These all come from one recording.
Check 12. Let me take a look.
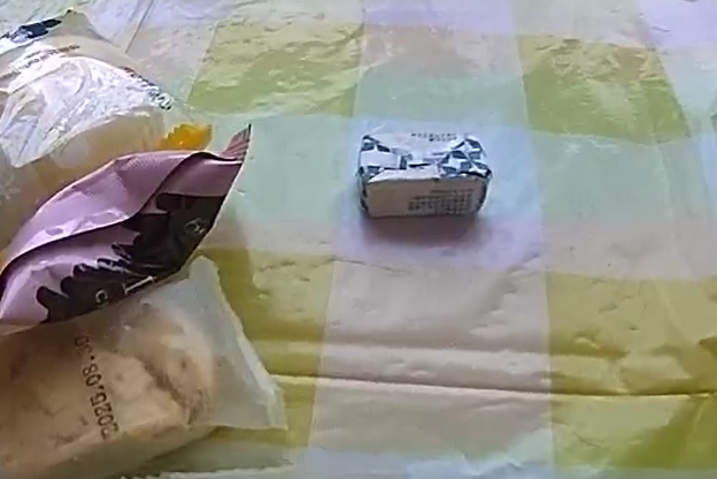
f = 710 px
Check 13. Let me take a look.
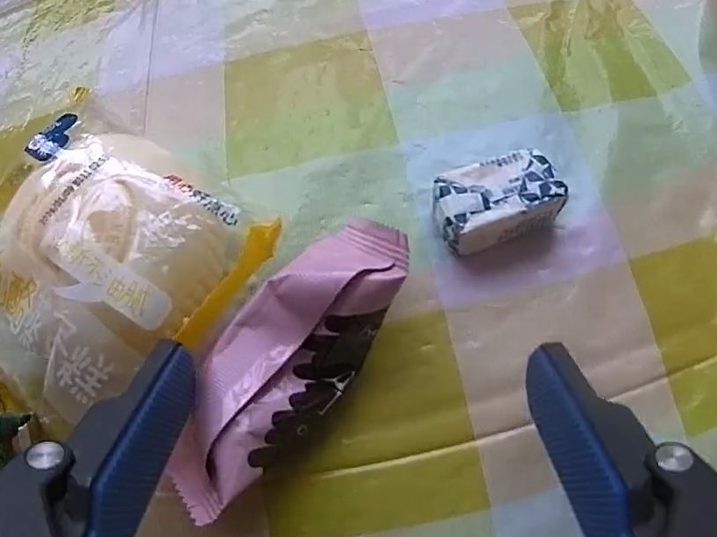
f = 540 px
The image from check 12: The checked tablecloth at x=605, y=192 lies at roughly 19.0 cm from the camera.
